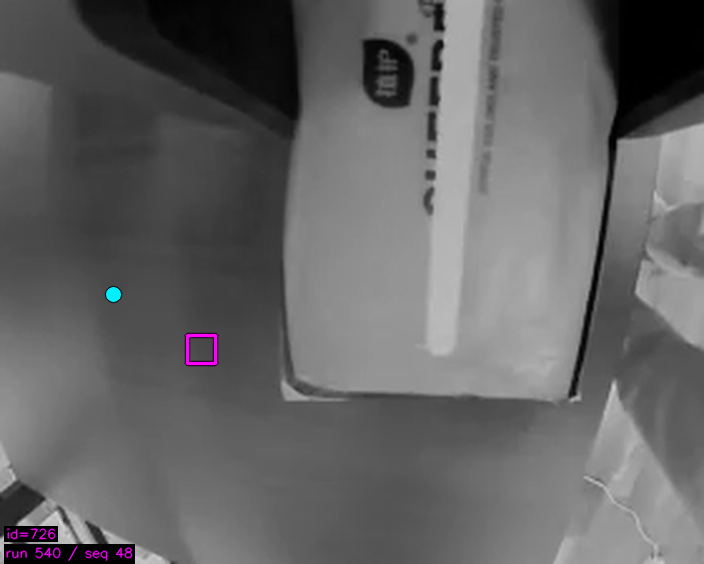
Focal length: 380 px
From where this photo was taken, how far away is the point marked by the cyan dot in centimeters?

35.6

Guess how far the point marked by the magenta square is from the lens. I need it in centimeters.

33.2

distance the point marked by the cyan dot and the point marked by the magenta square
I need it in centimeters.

11.0

